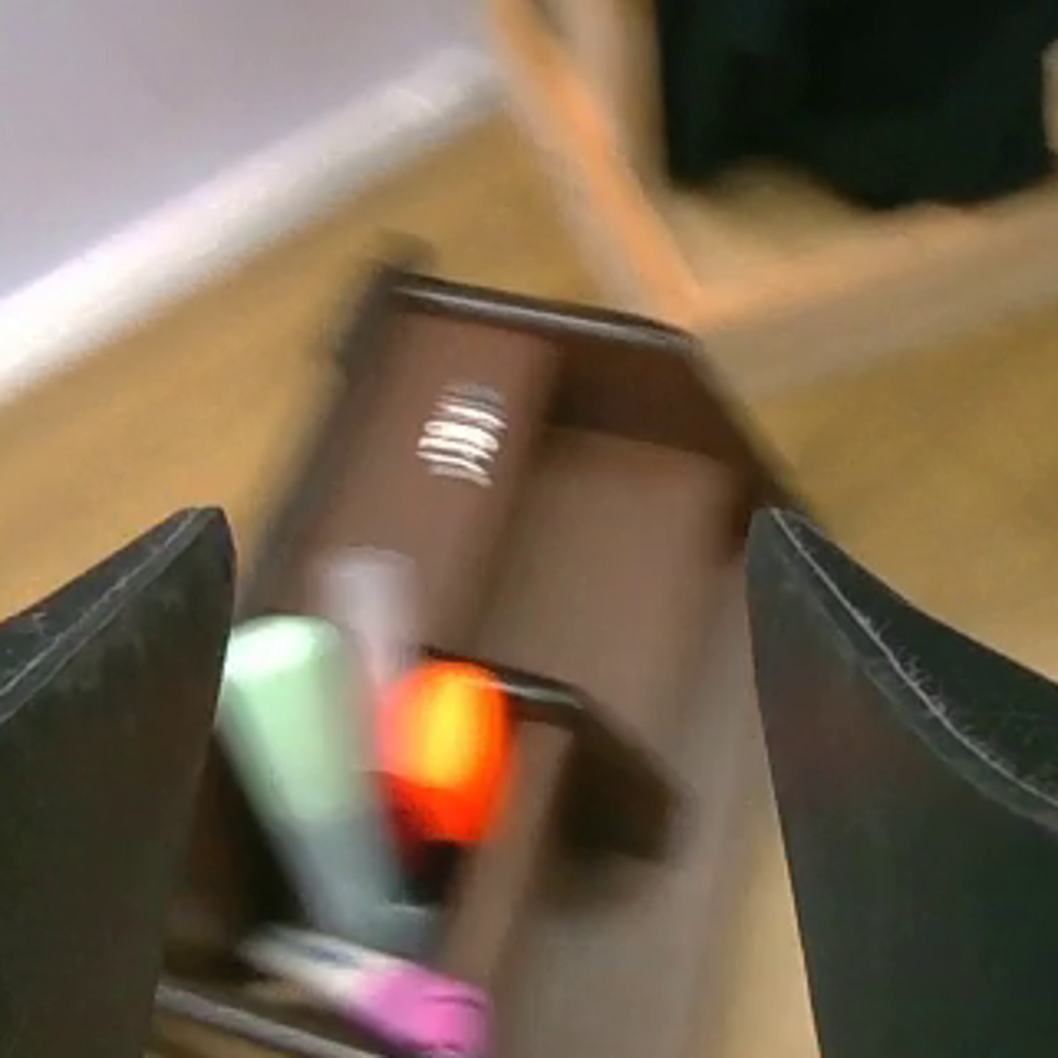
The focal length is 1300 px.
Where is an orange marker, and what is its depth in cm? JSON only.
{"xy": [449, 726], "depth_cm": 25.2}
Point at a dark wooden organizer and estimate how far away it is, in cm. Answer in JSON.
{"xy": [588, 911], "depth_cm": 32.9}
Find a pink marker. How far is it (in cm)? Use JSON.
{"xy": [436, 1016], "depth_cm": 22.3}
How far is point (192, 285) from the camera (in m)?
0.551
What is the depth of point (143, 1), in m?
0.506
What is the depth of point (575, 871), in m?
0.335
